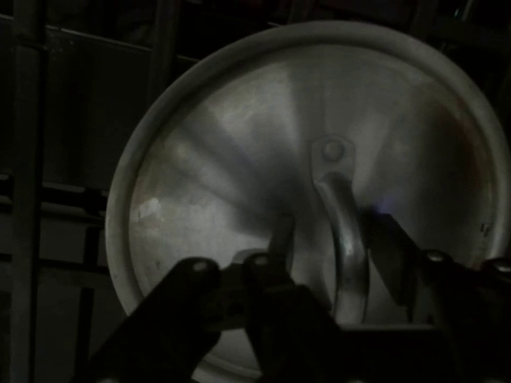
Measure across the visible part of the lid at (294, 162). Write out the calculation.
Physical size: about 18.0 cm
Endpoints: (115, 172), (507, 152)
Size in the image = sqrt((507 - 115)^2 + (172 - 152)^2) = 393 px
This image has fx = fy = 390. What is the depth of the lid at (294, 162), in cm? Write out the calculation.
Depth = focal length * physical size / size in the image = 390 * 18.0 / 393 = 17.9 cm
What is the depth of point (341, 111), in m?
0.17
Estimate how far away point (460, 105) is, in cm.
18.2
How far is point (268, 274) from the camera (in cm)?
11.6
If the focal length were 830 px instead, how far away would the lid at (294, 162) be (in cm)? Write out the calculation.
Depth = focal length * physical size / size in the image = 830 * 18.0 / 393 = 38.0 cm
